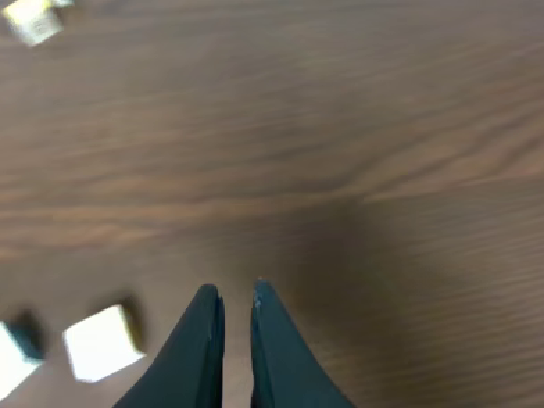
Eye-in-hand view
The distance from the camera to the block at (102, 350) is 26 cm.
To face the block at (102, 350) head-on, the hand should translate 7 cm to the left and 14 cm down.
